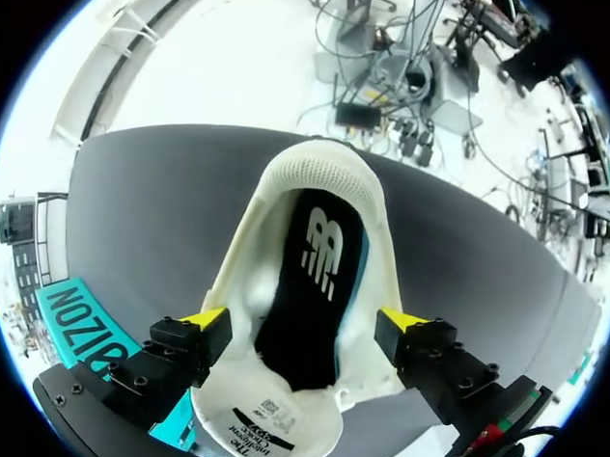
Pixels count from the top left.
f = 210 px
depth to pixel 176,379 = 42 millimetres
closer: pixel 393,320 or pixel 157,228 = pixel 393,320
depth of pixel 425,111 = 714 millimetres
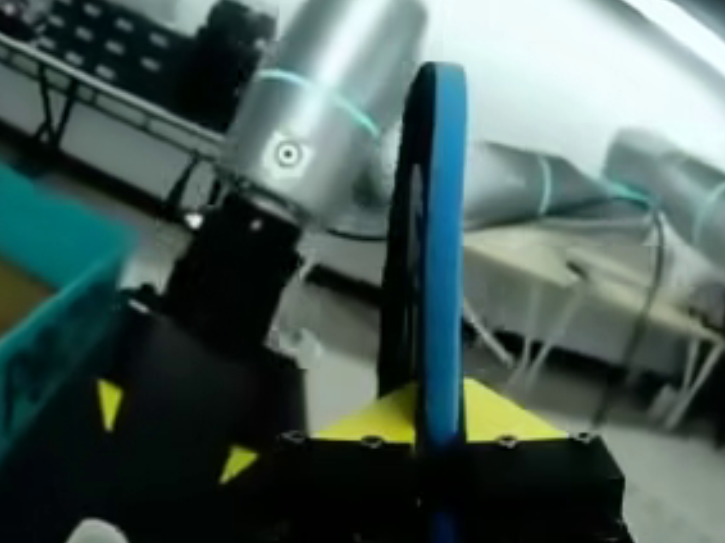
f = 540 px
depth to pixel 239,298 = 350 millimetres
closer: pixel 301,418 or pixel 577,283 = pixel 301,418
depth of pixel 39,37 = 2369 millimetres
